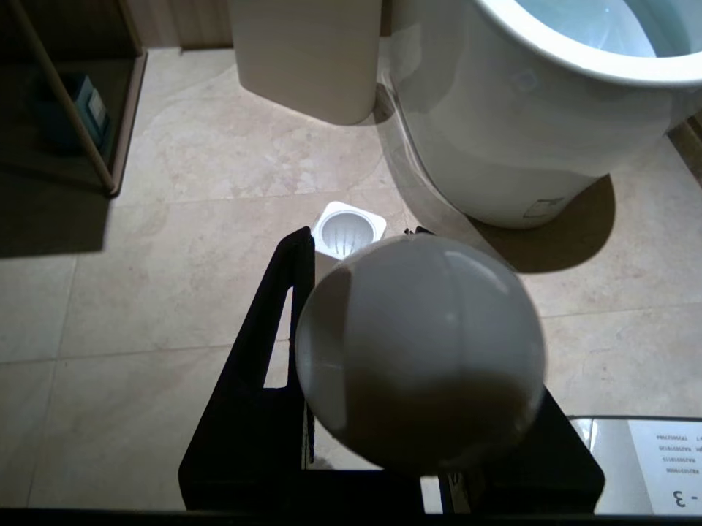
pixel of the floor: (145, 307)
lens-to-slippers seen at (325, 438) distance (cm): Not in view.
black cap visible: No.
